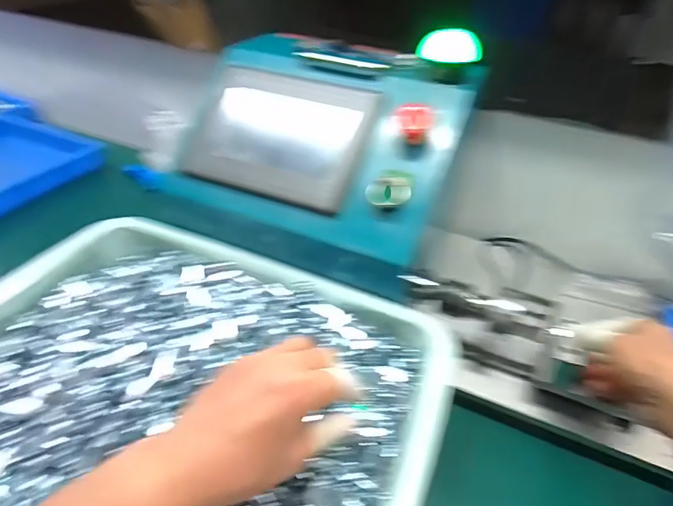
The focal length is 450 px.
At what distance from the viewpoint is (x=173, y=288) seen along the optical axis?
468 mm

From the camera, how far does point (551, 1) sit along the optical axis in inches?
43.63

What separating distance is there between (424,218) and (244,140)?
0.699 ft

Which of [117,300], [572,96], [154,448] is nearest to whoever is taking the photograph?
[154,448]

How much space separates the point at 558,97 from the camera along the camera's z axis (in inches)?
46.43

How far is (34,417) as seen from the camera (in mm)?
341

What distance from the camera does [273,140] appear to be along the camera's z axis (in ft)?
1.592

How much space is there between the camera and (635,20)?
95.2cm

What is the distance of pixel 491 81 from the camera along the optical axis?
128.8 centimetres

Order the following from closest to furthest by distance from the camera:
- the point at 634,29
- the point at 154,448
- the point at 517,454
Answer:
the point at 154,448 → the point at 517,454 → the point at 634,29

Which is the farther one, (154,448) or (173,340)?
(173,340)

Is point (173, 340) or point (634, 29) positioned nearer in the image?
point (173, 340)

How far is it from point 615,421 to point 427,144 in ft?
1.113

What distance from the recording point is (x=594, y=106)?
3.607 ft

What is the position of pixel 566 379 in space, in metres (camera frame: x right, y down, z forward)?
(0.228, 0.125, 0.443)

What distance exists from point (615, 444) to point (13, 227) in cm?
90.3

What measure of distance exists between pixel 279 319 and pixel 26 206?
587 mm

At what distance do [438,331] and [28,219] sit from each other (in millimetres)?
728

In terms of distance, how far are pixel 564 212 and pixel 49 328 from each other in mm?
685

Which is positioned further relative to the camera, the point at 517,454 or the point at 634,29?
the point at 634,29

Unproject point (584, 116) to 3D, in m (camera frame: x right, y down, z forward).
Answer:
(0.630, -0.347, 1.131)

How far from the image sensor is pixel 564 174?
67.6 centimetres

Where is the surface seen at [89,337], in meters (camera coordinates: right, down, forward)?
(-0.226, 0.078, 0.408)
